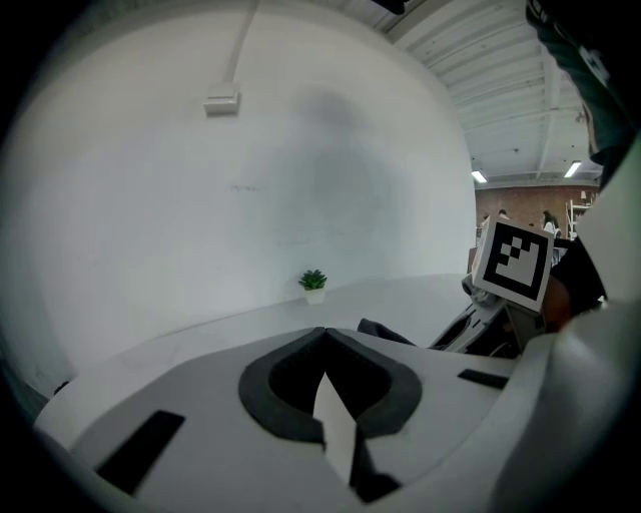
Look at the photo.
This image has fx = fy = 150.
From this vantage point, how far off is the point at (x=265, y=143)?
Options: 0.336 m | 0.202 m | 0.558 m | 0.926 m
0.336 m
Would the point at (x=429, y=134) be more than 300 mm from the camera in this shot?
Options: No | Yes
Yes
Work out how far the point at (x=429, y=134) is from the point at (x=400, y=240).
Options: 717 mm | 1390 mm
717 mm
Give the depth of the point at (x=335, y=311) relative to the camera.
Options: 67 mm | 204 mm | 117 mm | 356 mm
356 mm
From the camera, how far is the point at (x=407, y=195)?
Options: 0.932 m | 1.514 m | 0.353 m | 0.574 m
0.574 m
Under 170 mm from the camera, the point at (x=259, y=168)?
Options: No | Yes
No
